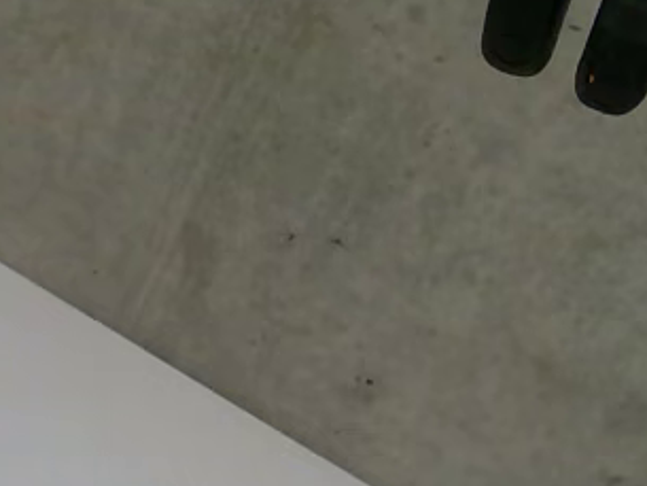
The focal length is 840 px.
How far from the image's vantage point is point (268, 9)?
680mm

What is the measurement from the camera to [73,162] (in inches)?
28.98

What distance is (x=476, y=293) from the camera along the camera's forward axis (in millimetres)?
660

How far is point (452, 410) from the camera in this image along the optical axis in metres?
0.674

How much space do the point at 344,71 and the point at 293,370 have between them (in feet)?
0.816

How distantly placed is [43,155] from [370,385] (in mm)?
354

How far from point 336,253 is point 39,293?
0.274m

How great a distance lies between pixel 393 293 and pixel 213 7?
0.277 meters

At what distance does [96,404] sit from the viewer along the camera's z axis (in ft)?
1.989

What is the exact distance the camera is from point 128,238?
0.730m

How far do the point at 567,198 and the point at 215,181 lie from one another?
282 mm

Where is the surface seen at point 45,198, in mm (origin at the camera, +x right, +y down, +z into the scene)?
(-252, -40, 747)

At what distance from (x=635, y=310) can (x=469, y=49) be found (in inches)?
9.07

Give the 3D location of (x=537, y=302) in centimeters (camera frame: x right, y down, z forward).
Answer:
(16.3, 4.6, 64.9)

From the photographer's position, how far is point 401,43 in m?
0.656

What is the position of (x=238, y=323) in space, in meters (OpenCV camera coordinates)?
(-0.073, 0.069, 0.712)

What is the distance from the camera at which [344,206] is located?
2.229 feet

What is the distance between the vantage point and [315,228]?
2.255 ft
